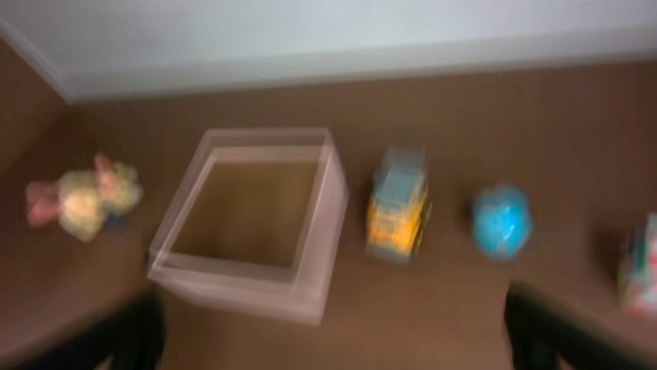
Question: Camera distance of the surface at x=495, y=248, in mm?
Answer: 377 millimetres

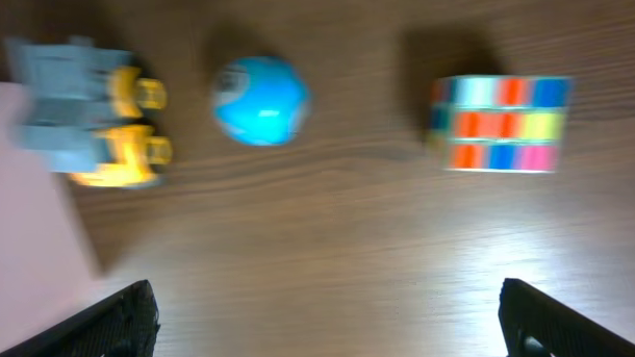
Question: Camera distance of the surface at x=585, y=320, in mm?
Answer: 66 millimetres

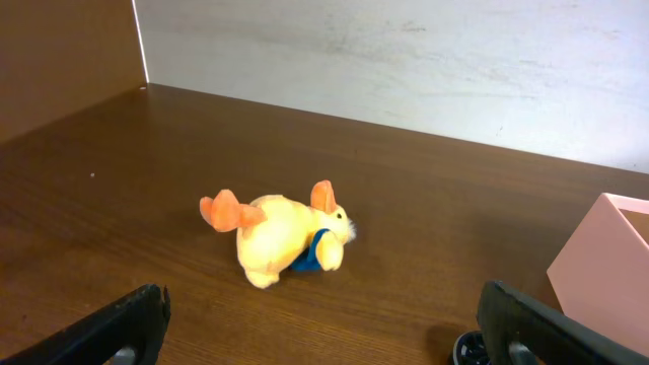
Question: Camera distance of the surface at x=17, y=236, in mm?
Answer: 318 millimetres

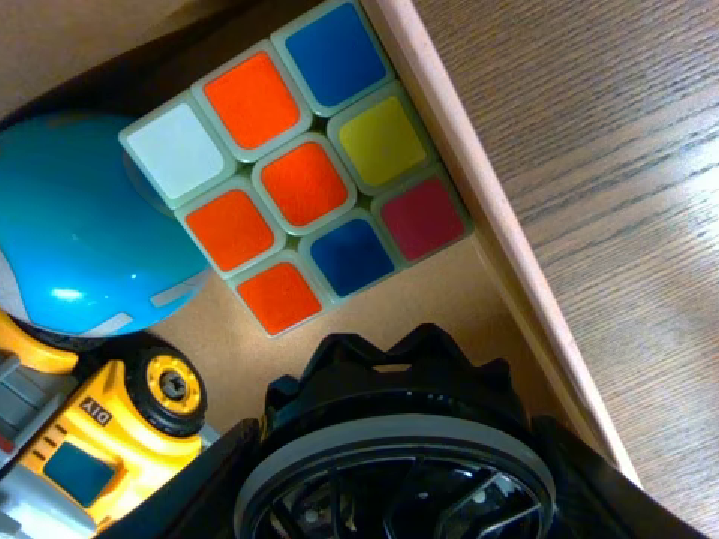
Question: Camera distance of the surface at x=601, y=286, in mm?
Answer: 172 millimetres

